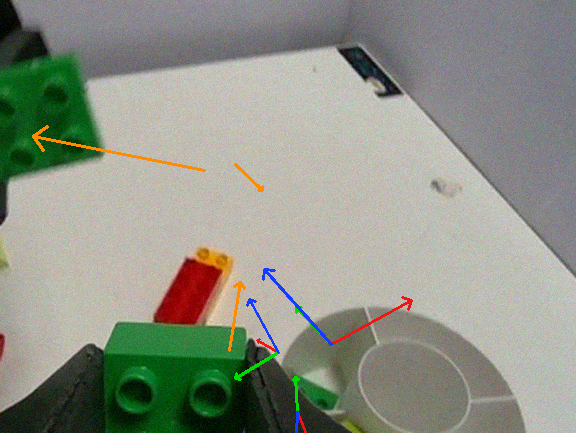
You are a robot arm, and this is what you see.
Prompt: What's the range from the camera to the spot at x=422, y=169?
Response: It's 69.4cm away.

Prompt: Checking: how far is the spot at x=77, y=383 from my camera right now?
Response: The depth is 11.2cm.

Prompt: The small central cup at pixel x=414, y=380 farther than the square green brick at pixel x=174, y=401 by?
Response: My estimate is 25.0cm.

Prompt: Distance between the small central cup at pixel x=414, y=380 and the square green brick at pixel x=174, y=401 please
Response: I'd say 27.5cm.

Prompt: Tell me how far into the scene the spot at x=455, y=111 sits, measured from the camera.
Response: The camera is 73.5cm from the spot at x=455, y=111.

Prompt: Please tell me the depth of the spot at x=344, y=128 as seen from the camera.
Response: It's about 72.2cm away.

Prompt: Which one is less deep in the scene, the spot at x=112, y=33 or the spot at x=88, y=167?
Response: Looks like the spot at x=88, y=167.

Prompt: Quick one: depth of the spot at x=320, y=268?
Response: Approximately 56.6cm.

